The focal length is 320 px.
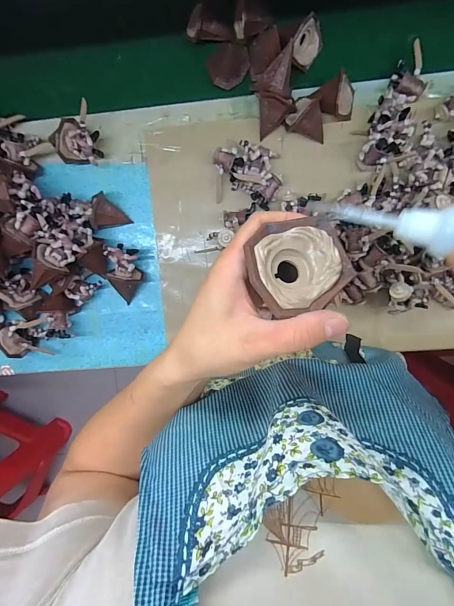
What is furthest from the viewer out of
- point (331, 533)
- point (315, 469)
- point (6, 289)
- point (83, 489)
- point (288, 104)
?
point (6, 289)

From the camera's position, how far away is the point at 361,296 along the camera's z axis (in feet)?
1.756

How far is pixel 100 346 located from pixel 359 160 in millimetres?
553

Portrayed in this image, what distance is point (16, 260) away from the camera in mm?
566

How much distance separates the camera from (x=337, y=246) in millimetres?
199

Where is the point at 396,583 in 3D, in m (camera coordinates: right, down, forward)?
(0.081, 0.134, 0.154)

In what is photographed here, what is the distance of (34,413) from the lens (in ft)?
4.984

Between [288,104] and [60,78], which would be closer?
[288,104]

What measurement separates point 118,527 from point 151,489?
2.8 centimetres

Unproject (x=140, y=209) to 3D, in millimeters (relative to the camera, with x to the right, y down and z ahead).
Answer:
(-151, -164, 562)

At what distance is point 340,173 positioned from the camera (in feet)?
1.737

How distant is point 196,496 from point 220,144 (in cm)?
50.5

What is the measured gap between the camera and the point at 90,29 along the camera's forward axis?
20.85 inches

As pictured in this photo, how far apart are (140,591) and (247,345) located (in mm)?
131

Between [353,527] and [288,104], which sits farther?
[288,104]

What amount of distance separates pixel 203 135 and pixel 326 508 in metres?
0.534

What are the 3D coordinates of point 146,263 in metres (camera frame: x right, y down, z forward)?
(-0.146, -0.071, 0.577)

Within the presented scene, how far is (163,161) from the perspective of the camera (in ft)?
1.779

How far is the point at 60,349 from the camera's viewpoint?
0.615 metres

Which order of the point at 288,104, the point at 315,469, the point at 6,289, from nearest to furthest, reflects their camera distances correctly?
the point at 315,469 < the point at 288,104 < the point at 6,289

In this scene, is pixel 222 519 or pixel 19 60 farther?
pixel 19 60

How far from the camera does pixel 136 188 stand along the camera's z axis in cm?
55.4

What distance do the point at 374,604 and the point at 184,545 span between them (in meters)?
0.094
